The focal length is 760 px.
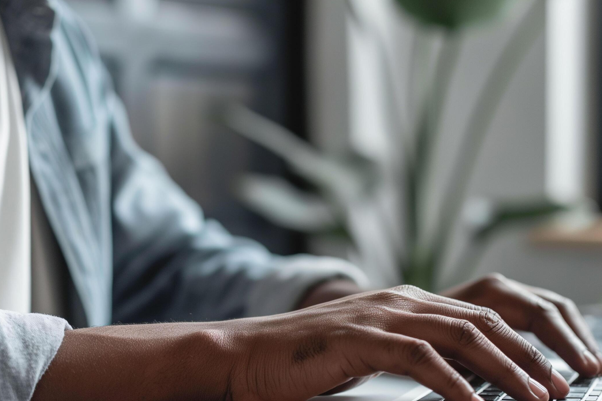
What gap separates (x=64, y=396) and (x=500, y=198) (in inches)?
65.0

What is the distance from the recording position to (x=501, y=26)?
1975 millimetres

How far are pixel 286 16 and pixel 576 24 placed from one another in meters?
0.80

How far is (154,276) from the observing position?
965mm

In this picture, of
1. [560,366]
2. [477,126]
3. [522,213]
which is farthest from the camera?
[477,126]

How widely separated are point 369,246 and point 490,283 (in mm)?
1404

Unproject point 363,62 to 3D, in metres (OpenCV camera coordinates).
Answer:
(0.18, -0.40, 2.20)

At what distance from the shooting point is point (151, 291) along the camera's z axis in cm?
94

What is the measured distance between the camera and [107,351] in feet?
1.56

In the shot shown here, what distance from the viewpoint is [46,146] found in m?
0.84

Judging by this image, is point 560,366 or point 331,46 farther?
point 331,46

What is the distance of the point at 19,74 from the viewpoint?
83 cm

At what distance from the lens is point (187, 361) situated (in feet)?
1.58

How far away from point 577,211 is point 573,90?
1.76 feet

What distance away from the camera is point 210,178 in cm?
198

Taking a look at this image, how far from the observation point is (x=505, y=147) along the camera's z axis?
196cm

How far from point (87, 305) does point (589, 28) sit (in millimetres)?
1692

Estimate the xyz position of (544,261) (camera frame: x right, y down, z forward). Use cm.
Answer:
(62, 16, 191)

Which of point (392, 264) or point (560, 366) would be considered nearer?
point (560, 366)

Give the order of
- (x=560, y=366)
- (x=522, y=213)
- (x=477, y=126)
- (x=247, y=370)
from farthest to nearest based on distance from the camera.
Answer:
1. (x=477, y=126)
2. (x=522, y=213)
3. (x=560, y=366)
4. (x=247, y=370)

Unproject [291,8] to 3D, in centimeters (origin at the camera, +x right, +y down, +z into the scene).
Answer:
(-3, -56, 221)

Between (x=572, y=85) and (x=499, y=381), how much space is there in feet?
5.54
